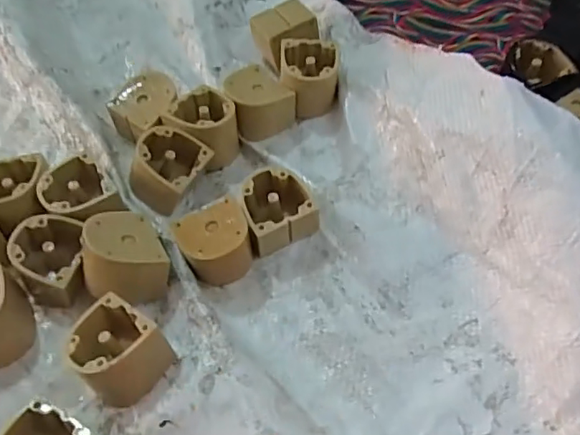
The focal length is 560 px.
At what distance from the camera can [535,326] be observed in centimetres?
33.1

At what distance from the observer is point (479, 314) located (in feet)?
1.17

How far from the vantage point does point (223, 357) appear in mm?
329

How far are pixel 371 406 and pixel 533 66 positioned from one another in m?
0.30

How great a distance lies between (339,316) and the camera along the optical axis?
0.36m

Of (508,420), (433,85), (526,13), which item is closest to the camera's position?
(508,420)

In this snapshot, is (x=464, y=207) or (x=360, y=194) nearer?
(x=464, y=207)

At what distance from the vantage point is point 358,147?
0.43 m

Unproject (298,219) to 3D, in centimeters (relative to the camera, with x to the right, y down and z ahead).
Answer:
(0.6, 0.1, 37.0)

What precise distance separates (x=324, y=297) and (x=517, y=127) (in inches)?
6.56

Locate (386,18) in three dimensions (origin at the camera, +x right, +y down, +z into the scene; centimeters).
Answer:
(9.3, -19.2, 54.2)

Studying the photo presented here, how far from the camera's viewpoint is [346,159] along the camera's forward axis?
429mm

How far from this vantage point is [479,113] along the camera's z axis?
0.38 metres

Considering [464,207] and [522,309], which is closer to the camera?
[522,309]

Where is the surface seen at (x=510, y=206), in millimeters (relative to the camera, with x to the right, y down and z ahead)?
(141, -7, 353)

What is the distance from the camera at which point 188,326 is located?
34.5cm

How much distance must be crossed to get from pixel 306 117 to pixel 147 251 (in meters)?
0.18

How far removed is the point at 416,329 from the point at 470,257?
63 millimetres

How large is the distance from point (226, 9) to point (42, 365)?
0.36m

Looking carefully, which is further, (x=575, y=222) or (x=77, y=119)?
(x=77, y=119)

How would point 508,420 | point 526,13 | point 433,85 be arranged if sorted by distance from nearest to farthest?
1. point 508,420
2. point 433,85
3. point 526,13

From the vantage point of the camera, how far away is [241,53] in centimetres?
51.5
